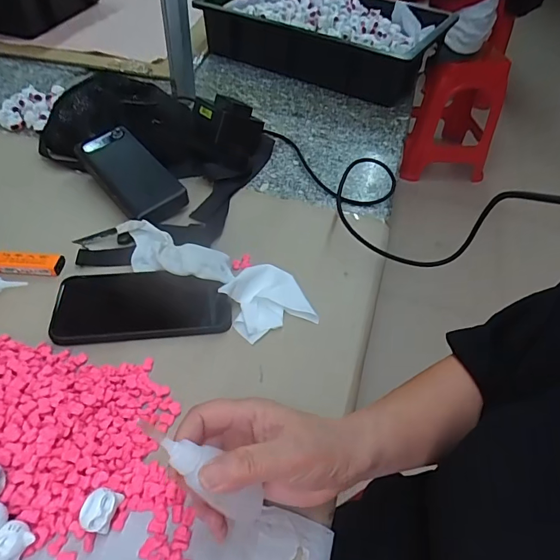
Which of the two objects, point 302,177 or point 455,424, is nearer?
point 455,424

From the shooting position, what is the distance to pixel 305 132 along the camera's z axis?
0.685 meters

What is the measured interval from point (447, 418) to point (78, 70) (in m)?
0.870

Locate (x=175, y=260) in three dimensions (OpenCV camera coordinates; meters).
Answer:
(-0.106, -0.020, 0.431)

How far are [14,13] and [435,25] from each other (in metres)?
0.847

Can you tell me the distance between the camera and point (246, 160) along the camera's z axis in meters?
0.593

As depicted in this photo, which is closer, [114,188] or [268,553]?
[268,553]

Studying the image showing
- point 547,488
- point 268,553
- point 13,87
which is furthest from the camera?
point 13,87

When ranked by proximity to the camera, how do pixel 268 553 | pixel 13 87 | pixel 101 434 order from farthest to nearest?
pixel 13 87 > pixel 101 434 > pixel 268 553

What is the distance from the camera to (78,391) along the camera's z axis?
32.8 cm

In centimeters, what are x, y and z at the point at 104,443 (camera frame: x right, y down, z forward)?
(-13.1, 12.2, 31.4)

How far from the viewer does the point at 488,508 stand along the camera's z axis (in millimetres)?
359

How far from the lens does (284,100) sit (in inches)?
30.41

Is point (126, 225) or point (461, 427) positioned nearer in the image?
point (461, 427)

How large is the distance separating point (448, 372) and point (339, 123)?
0.495 m

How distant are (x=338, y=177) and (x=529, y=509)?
43.4cm

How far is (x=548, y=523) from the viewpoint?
1.126ft

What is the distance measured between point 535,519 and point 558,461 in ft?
0.170

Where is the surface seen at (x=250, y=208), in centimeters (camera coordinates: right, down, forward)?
(-3.6, -8.8, 52.6)

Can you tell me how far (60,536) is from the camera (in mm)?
277

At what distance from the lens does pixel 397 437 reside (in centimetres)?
30.1

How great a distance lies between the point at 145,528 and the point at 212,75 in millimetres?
787

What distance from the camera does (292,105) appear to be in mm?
756
